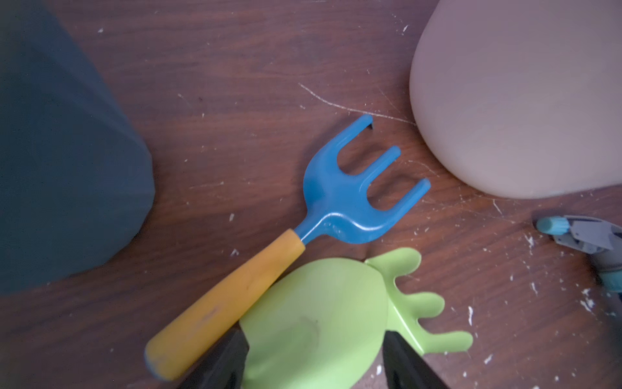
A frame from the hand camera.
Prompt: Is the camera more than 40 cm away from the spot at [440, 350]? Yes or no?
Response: No.

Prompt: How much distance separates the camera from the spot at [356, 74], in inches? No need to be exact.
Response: I'd estimate 8 in.

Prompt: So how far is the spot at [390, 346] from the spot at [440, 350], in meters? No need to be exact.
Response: About 0.09 m, straight-line.

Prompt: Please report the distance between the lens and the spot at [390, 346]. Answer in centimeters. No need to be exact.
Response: 8 cm, roughly.

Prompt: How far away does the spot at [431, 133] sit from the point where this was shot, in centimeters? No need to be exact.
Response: That's 17 cm.

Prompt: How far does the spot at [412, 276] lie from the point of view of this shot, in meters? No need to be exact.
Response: 0.17 m from the camera.

